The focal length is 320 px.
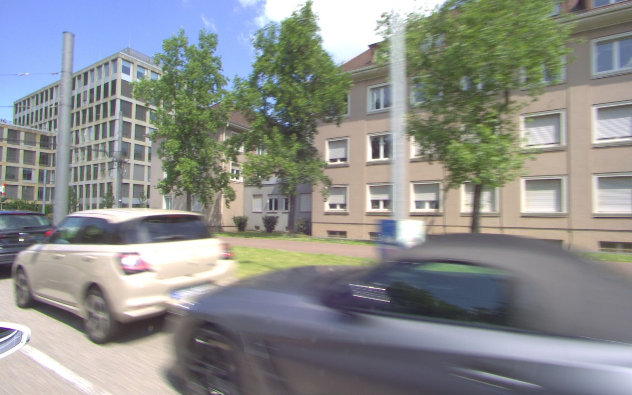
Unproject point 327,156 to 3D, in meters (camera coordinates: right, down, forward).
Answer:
(0.89, -3.65, 26.09)

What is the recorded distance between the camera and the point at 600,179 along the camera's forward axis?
17.4 metres

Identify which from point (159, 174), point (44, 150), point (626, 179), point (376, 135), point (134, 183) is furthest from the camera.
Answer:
point (44, 150)

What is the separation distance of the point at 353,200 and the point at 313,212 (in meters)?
3.67

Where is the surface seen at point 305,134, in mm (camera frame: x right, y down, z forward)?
(-649, -4043, 19740)

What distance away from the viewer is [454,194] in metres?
20.9

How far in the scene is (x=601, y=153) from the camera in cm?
1720

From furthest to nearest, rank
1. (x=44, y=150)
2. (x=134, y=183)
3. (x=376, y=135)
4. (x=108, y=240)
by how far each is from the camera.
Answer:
(x=44, y=150)
(x=134, y=183)
(x=376, y=135)
(x=108, y=240)

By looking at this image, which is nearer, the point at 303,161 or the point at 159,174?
the point at 303,161

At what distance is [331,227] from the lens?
25572mm

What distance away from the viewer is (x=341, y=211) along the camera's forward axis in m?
25.1

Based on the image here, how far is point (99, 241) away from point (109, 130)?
225 ft

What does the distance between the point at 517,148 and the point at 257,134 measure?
14.4m

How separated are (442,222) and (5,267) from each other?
20816 millimetres

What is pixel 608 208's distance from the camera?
1713cm

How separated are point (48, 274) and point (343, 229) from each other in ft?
70.3

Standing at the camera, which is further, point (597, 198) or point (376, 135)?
point (376, 135)

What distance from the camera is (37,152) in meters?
71.2

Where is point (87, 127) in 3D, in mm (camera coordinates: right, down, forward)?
(-46650, -14927, 65701)

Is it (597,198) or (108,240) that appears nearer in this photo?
(108,240)

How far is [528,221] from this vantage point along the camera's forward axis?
1878 centimetres

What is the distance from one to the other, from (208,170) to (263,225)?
23.8 ft

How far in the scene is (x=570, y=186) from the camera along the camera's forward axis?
17811 millimetres
